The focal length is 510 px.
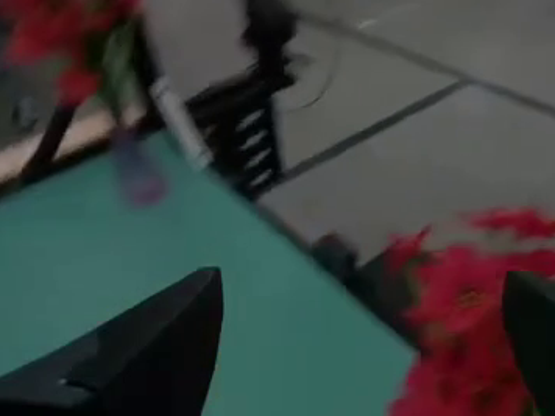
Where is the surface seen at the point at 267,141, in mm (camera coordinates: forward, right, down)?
(995, -18, -131)

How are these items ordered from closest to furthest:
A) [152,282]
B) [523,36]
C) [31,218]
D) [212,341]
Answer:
1. [212,341]
2. [152,282]
3. [31,218]
4. [523,36]

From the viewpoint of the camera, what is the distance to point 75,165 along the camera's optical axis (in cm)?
83.7

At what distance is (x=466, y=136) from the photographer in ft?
7.41

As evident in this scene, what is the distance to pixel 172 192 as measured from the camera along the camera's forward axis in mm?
766

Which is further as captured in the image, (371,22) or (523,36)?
(371,22)

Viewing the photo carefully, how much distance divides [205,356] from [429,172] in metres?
2.12

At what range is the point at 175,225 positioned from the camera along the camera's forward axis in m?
0.71

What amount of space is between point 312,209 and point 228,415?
154.8 cm

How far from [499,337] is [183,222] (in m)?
0.56

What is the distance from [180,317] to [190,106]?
0.88 m

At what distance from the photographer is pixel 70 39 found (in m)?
0.54

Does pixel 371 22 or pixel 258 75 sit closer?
pixel 258 75

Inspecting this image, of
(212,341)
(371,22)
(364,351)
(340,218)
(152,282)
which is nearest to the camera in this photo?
(212,341)

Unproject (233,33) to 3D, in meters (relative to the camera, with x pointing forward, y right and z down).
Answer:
(3.438, -0.293, -1.177)

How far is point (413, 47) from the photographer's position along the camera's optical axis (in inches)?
116.39

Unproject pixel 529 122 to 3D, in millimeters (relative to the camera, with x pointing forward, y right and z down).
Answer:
(2279, 1189, -406)

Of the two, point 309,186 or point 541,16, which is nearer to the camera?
point 309,186

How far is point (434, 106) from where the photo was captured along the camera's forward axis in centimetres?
247.4

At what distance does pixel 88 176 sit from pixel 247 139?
291 mm

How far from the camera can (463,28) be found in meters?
3.07

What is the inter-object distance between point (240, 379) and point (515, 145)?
2029 mm

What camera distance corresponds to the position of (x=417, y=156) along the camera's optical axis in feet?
7.20
